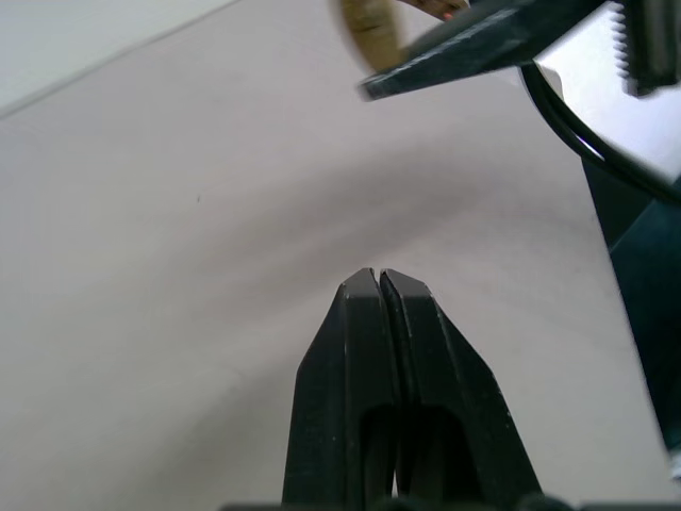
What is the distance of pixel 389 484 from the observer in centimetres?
6.3

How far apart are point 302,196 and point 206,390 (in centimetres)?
13.2

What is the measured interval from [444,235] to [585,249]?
4.41 inches

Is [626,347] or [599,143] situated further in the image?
[626,347]

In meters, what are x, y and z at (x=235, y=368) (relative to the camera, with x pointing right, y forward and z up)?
(-0.043, 0.170, -0.045)

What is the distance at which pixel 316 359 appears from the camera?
0.07 m

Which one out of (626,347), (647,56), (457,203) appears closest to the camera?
(647,56)

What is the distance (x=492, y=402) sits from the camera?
0.07 meters

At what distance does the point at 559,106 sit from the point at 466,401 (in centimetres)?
14.7

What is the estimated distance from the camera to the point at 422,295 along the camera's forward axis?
0.264ft

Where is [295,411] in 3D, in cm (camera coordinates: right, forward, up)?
(-0.7, 6.4, -2.3)

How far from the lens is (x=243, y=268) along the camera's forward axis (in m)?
0.21

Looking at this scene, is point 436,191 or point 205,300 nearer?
point 205,300

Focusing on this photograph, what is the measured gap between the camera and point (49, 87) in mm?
259

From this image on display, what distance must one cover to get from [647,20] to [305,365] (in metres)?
0.12

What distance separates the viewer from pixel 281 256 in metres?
0.22

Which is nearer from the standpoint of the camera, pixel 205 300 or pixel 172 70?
pixel 205 300

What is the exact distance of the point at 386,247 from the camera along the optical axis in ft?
0.80

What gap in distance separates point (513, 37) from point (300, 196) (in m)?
0.17

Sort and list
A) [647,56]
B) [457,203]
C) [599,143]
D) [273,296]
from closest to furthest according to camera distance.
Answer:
[647,56] → [599,143] → [273,296] → [457,203]

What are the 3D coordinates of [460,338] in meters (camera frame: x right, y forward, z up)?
(0.021, 0.074, -0.014)

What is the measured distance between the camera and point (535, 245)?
0.932ft
